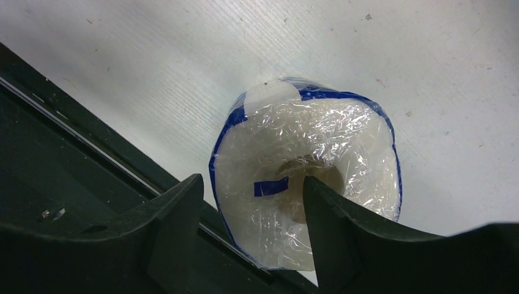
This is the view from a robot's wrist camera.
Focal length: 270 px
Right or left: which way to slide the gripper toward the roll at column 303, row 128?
Right
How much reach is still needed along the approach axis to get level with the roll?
0.007 meters
